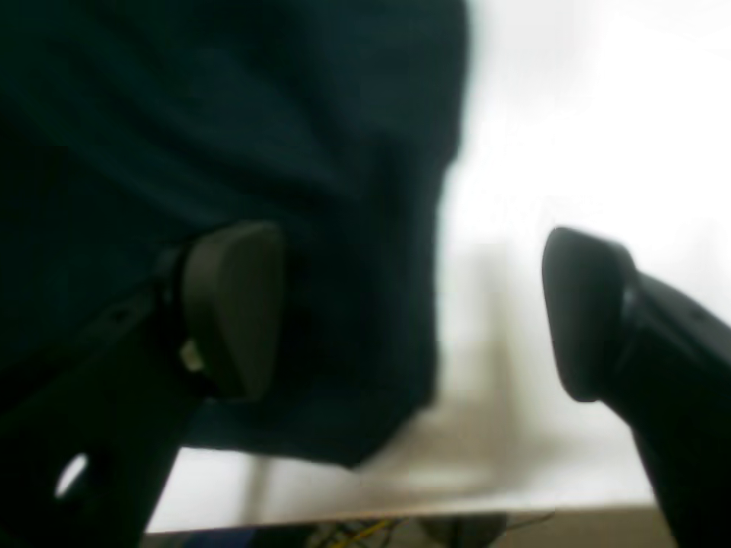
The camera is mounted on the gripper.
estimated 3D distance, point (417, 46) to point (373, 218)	6.8 centimeters.
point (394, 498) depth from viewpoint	19.0 centimeters.
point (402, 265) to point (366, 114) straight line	6.0 centimeters.
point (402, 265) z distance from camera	16.9 centimeters.
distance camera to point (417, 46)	16.0 centimeters.
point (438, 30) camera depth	16.0 centimeters.
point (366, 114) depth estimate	16.1 centimeters.
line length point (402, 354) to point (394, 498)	7.1 centimeters.
